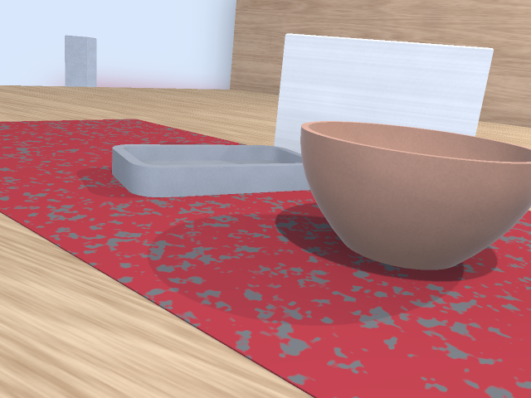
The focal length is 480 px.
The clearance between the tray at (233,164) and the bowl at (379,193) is 4 centimetres.
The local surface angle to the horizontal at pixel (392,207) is 69°.
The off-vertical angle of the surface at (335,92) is 0°.
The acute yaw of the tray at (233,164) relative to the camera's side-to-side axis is 30°.
